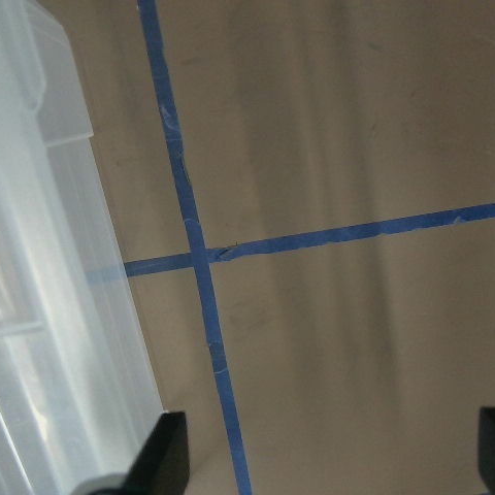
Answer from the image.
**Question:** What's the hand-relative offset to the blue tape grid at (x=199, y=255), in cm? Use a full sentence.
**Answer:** To touch the blue tape grid at (x=199, y=255), the robot must shift its gripper 7.5 cm to the left, 3.5 cm up and 16.1 cm forward.

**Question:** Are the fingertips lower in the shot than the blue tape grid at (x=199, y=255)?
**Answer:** Yes.

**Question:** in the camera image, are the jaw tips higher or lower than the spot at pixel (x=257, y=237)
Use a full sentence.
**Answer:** In the camera image, the jaw tips appear lower than the spot at pixel (x=257, y=237).

